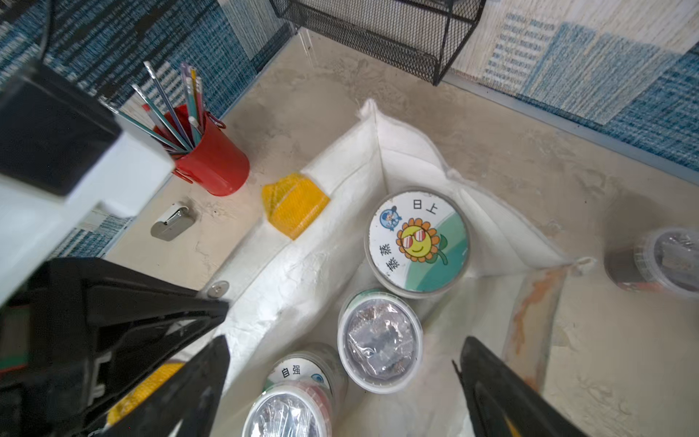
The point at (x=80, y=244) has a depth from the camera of 458 millimeters.
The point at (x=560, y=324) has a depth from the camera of 306 millimeters.
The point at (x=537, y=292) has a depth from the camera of 128 millimeters.
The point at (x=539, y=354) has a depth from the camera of 113 millimeters.
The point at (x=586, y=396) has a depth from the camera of 281 millimeters.
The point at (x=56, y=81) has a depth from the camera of 76 millimeters.
